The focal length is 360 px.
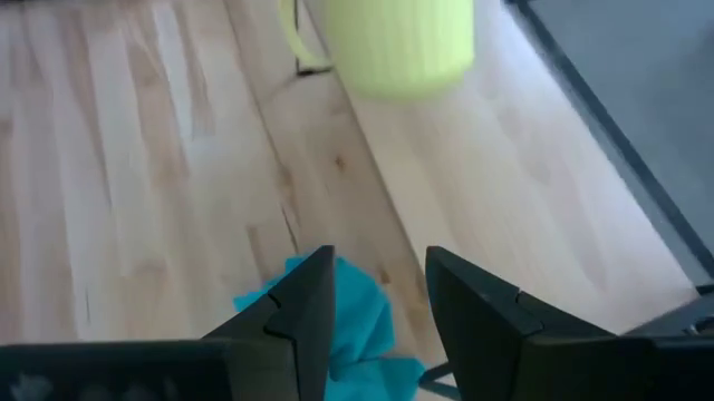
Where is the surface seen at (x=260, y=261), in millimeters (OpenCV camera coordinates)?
(-102, 68, 393)

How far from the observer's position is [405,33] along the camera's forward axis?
0.181m

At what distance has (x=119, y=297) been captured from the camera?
364 mm

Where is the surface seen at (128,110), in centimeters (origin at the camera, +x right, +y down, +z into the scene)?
(-27.9, -10.8, 44.5)

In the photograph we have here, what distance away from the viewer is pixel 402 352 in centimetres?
37.3

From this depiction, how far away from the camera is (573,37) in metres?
1.837

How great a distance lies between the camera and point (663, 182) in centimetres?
155.1

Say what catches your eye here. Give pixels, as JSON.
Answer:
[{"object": "cloth", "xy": [340, 318]}]

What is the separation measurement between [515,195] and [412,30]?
0.551 feet

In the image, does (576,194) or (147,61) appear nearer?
(576,194)

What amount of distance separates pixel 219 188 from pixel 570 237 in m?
0.355

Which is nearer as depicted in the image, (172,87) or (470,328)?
(470,328)

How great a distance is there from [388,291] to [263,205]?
170mm

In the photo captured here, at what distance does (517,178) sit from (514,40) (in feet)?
0.507

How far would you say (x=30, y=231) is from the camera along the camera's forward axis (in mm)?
379

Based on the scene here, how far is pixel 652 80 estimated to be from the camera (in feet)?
5.826

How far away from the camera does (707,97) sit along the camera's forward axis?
69.53 inches
